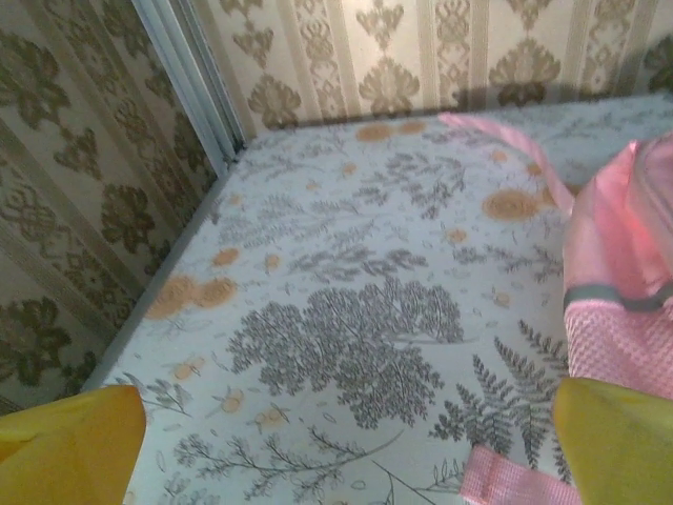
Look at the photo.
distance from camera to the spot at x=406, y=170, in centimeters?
about 38 cm

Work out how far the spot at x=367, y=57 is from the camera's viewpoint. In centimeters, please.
about 44 cm

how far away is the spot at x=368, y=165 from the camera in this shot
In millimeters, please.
about 403 mm

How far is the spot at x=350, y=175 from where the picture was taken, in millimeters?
about 397 mm

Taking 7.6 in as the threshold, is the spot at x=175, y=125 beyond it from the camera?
yep

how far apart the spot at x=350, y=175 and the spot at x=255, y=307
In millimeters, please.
about 167 mm

